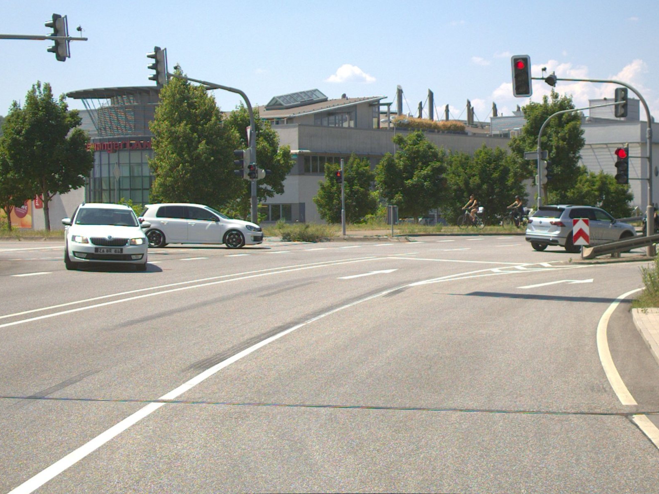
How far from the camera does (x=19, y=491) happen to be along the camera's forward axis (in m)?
7.83

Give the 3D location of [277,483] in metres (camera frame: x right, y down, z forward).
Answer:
(-0.30, 1.36, 8.17)

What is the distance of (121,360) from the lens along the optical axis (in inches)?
571

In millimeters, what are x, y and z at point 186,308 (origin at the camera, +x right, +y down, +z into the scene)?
(-2187, 929, 21627)

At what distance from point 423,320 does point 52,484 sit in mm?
12589

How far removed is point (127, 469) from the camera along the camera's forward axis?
334 inches

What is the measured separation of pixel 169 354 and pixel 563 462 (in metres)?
6.92

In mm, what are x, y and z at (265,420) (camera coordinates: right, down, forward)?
(-475, 1291, 10562)

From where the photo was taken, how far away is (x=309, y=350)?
15836 millimetres

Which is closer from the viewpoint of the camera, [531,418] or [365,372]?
[531,418]

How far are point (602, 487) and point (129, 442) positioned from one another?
125 inches

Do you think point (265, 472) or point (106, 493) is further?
point (265, 472)

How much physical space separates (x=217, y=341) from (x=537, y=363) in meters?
4.02

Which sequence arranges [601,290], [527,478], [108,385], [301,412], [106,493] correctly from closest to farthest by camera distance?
[106,493] < [527,478] < [301,412] < [108,385] < [601,290]

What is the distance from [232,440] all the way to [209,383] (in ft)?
10.3

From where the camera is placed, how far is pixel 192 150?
71.9 m

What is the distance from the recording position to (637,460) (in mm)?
9048

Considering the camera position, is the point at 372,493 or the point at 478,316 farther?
the point at 478,316

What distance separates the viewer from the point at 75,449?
9.18 meters

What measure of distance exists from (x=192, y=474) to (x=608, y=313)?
51.3 feet

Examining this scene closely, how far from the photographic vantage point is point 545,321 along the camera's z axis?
20611 mm

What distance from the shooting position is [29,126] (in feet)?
246

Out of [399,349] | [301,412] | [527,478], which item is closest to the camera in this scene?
[527,478]
